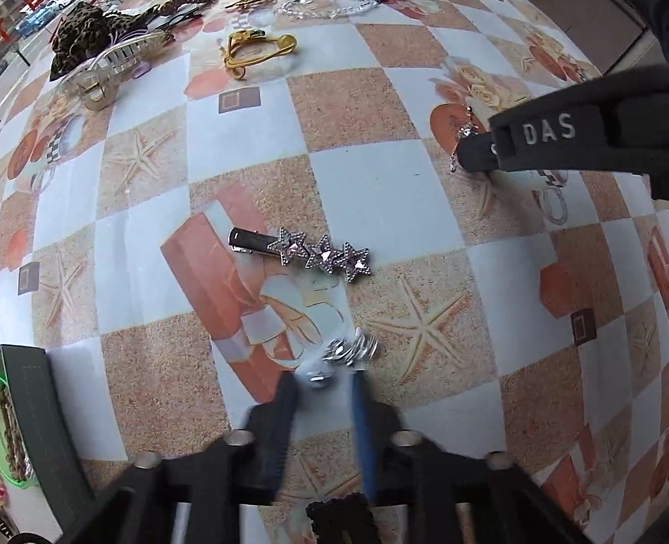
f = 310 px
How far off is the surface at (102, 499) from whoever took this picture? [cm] Roughly 4.1 cm from the viewpoint.
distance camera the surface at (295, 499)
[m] Roughly 0.111 m.
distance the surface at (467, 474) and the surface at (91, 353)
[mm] Roughly 174 mm.
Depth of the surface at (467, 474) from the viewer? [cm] Roughly 6.1 cm from the viewpoint.
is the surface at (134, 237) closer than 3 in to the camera nope
